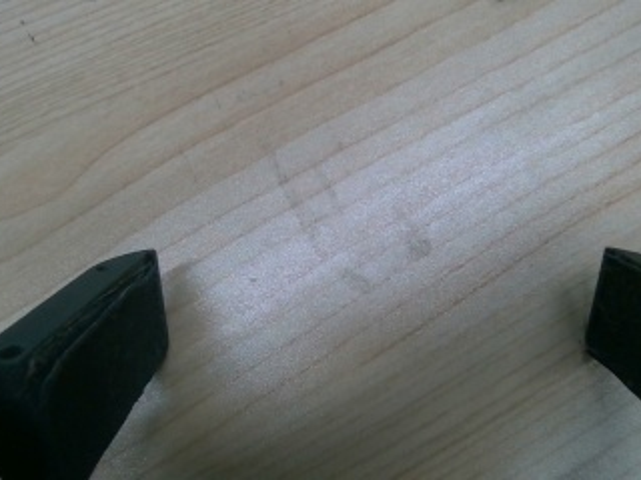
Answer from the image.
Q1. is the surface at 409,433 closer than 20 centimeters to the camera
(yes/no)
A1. yes

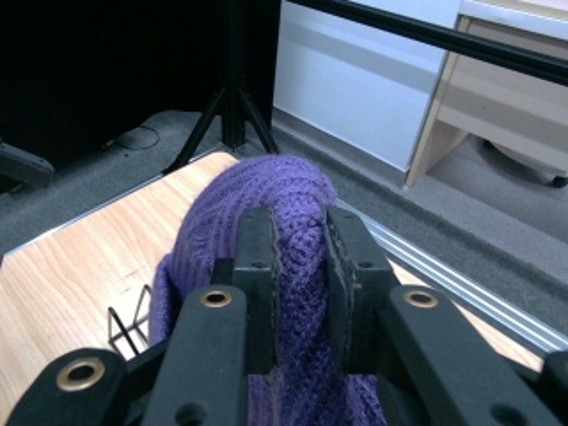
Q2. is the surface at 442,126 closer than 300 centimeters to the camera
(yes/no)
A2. yes

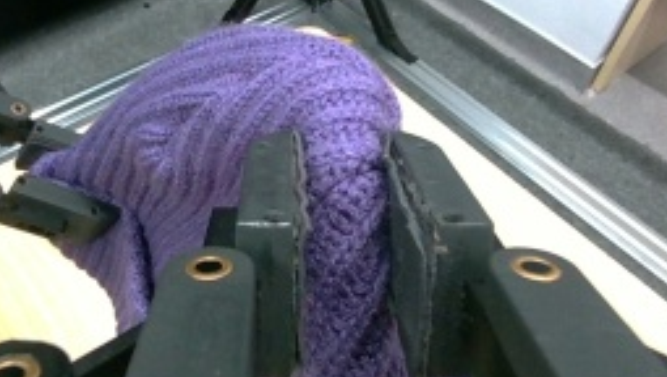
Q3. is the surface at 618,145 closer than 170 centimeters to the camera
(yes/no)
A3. yes

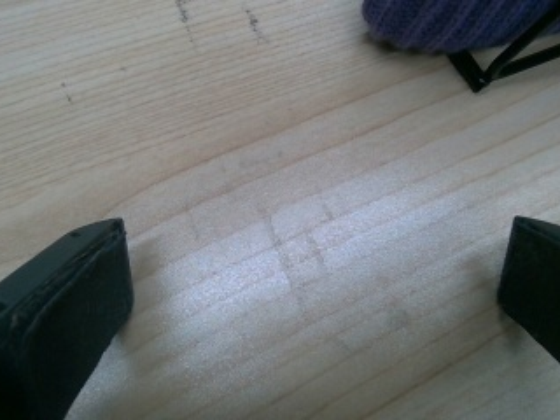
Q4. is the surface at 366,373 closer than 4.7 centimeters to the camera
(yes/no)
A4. no

